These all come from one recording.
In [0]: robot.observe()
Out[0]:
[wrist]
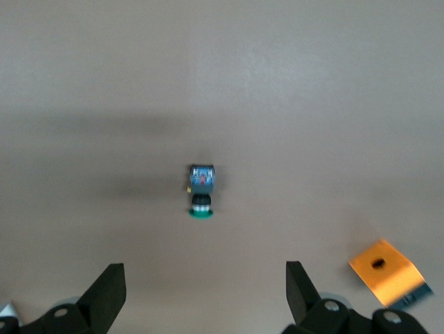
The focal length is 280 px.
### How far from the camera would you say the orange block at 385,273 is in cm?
The camera is 40.6 cm from the orange block at 385,273.

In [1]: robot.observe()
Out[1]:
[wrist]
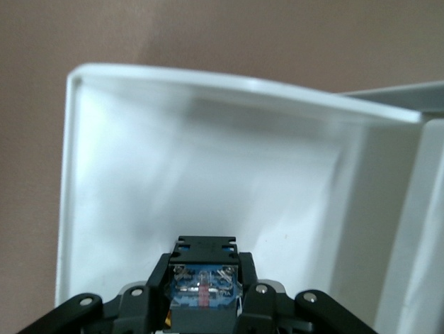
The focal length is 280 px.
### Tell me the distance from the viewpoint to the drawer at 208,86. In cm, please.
Its depth is about 19.7 cm.

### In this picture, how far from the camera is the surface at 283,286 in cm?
The surface at 283,286 sits about 13.8 cm away.

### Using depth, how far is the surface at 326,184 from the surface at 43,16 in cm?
I get 24.2 cm.

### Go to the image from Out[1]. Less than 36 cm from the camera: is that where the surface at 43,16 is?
yes

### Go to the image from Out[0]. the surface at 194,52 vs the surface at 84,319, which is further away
The surface at 194,52 is further.

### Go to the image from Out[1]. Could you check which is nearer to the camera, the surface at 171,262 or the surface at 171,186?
Going with the surface at 171,262.

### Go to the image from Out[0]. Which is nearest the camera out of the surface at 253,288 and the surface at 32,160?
Should be the surface at 32,160.

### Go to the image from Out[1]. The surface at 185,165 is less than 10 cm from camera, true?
no

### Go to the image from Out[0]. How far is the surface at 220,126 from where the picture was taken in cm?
About 40.3 cm.

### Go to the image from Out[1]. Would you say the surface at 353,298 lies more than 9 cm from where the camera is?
yes

